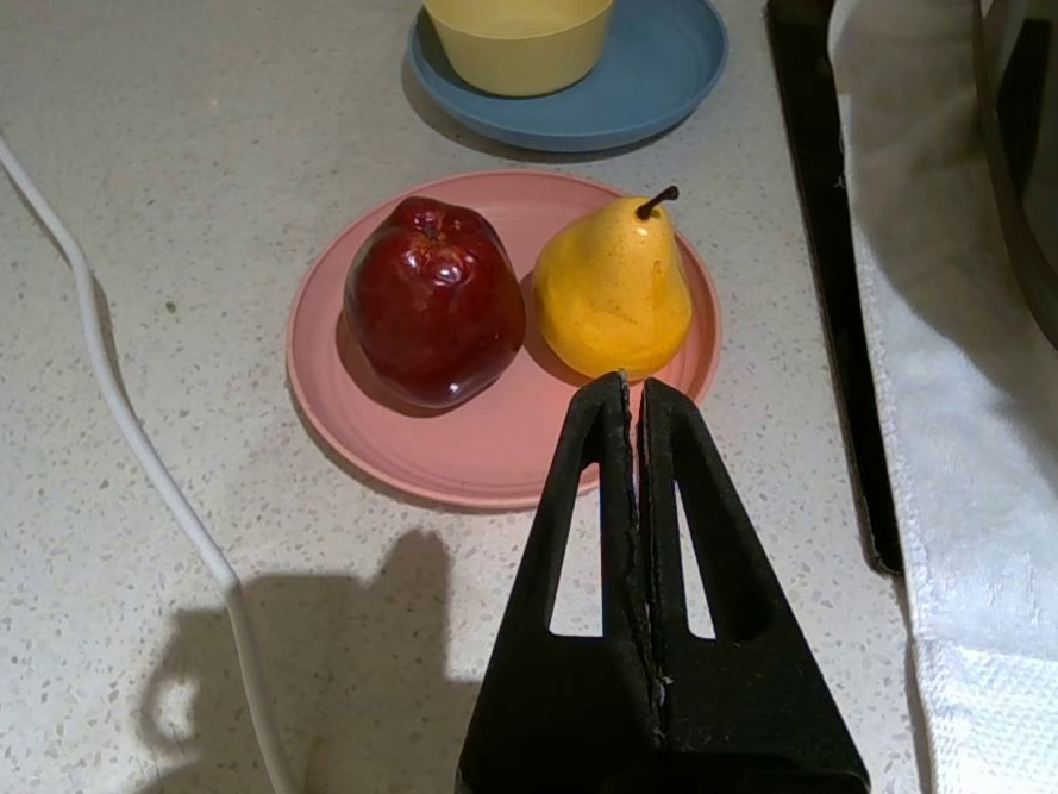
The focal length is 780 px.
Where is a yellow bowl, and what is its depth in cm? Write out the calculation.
Pixel: (523, 45)
Opposite edges: (444, 48), (601, 48)
Size in pixels = 601 - 444 = 157 px
Actual size ~ 9.3 cm
Depth = focal length * actual size / size in pixels = 780 * 9.3 / 157 = 46.2 cm
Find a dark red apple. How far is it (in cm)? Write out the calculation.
Pixel: (432, 287)
Opposite edges: (369, 235), (504, 370)
Size in pixels = sqrt((504 - 369)**2 + (370 - 235)**2) = 191 px
Actual size ~ 7.2 cm
Depth = focal length * actual size / size in pixels = 780 * 7.2 / 191 = 29.4 cm
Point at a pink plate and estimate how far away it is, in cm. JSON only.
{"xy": [464, 456], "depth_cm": 32.3}
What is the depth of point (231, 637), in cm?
28.5
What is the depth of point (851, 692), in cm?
28.3
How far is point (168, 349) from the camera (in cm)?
35.5
